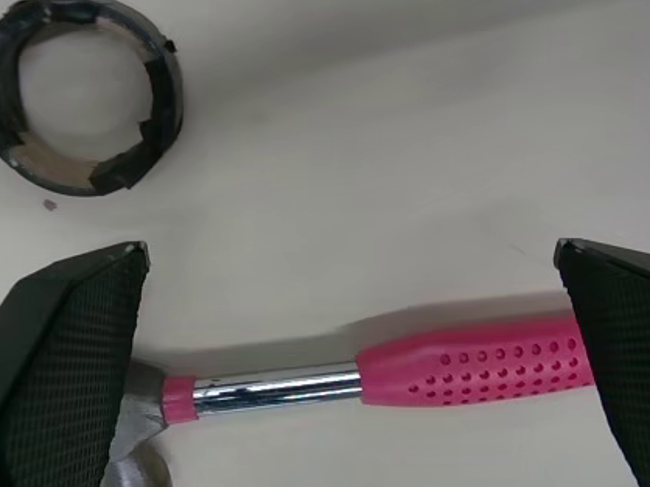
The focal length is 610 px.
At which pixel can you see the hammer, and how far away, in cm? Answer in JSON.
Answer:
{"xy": [464, 364], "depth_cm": 16.9}

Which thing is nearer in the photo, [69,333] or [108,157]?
[69,333]

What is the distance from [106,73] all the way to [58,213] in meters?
0.039

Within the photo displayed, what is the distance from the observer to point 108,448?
8.6 centimetres

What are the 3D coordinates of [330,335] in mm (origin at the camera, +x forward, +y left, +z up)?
(179, -1, -26)

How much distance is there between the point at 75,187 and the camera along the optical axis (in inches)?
5.44

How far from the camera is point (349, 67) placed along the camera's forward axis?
0.141 meters

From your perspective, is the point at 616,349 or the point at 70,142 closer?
the point at 616,349

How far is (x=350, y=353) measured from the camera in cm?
18.2

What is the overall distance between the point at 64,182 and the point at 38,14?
3.7 cm

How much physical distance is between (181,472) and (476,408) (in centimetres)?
9.4

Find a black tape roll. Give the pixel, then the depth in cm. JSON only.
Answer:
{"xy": [76, 89], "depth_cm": 14.0}

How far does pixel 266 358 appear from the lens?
180 mm

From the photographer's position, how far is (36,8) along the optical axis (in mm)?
124

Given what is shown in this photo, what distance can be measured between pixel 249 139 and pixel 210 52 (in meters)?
0.022

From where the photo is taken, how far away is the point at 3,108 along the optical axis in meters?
0.132

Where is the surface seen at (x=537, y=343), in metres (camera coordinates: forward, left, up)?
(0.169, -0.057, -0.027)

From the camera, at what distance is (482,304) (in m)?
0.177

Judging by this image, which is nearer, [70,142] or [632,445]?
[632,445]
